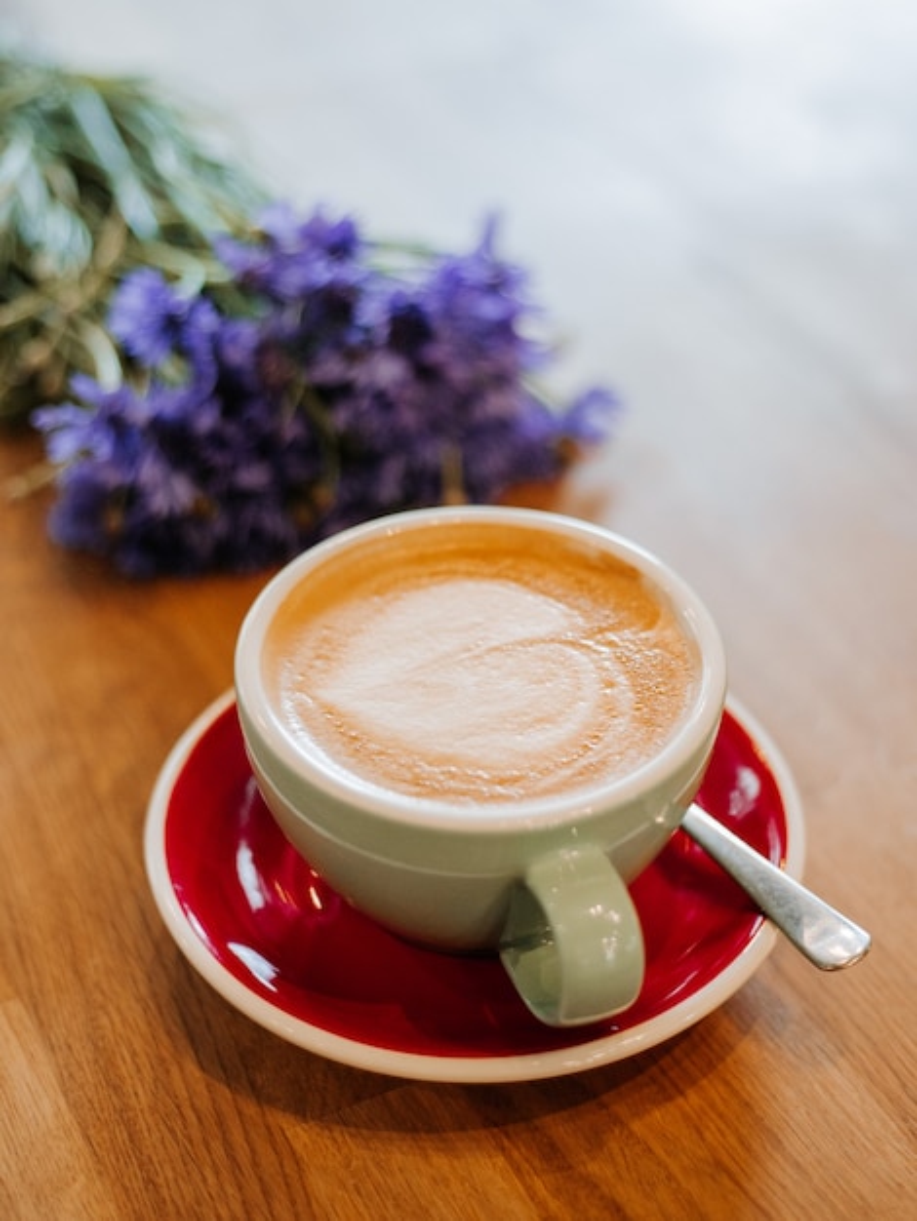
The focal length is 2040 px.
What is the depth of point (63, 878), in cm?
51.2
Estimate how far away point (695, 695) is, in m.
0.460
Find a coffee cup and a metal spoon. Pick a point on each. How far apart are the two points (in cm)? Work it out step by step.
Coffee cup: at (486, 734), depth ≈ 45.3 cm
Metal spoon: at (781, 898), depth ≈ 45.4 cm
Gap in the image plane ≈ 7.5 cm
Depth gap = 45.4 − 45.3 = 0.1 cm
Total distance = √(gap in the image plane² + depth gap²) = √(7.5² + 0.1²) = 7.5 cm
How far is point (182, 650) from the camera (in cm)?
59.4
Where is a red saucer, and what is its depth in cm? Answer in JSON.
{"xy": [428, 987], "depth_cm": 45.9}
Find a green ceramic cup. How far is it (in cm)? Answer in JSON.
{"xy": [502, 843], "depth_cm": 42.0}
